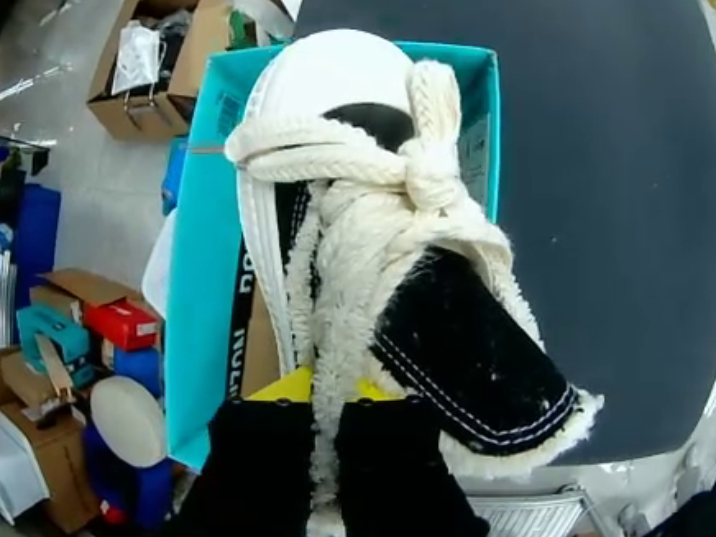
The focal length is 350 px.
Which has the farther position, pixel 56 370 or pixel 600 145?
pixel 56 370

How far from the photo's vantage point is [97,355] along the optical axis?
1.061 meters

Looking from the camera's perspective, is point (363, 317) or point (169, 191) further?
point (169, 191)

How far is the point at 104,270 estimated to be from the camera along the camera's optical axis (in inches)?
52.15

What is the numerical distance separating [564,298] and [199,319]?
358 millimetres

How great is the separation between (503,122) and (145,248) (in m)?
1.423

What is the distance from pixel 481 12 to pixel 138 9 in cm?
138.0

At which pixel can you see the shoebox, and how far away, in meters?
(202,250), 0.260 meters

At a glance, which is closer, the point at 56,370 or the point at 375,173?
the point at 375,173

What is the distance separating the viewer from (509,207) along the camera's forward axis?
0.329 metres

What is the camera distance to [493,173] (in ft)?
0.633

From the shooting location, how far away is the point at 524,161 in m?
0.322

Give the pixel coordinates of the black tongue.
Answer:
[481,348]

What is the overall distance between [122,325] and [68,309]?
1.061 feet

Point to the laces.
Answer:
(414, 169)

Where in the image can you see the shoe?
[342,183]

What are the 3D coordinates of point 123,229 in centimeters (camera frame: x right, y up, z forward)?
(-103.8, 15.9, 128.5)

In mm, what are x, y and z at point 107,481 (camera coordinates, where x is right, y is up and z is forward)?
(-991, -923, 945)

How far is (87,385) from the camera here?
102.2 centimetres

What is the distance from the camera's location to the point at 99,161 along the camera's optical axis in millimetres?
1296

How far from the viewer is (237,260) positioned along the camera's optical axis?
308mm
